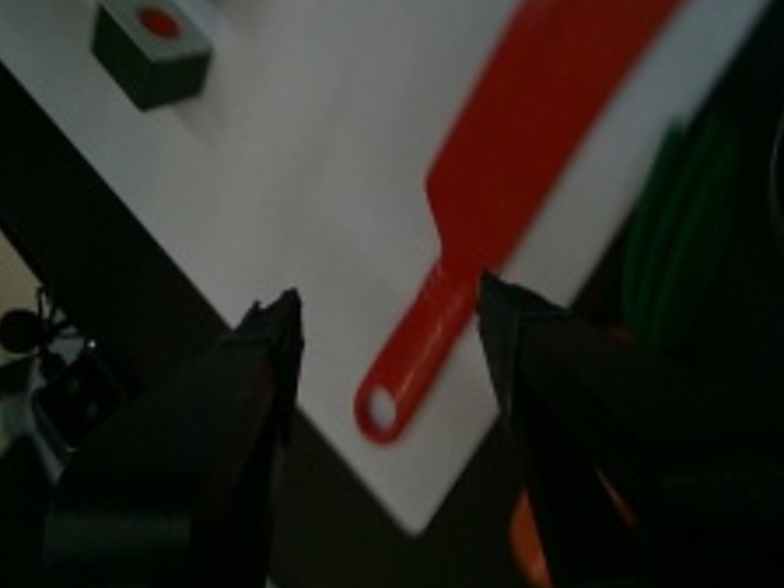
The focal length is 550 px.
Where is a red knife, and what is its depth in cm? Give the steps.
Location: (526, 117)
Endpoints: (460, 115), (556, 179)
Apparent size = sqrt((556 - 460)^2 + (179 - 115)^2) = 115 px
Real size ≈ 4.1 cm
Distance from the camera = focal length * real size / apparent size = 550 * 4.1 / 115 = 19.6 cm
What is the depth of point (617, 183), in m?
0.191
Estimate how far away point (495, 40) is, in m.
0.206
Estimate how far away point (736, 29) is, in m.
0.167
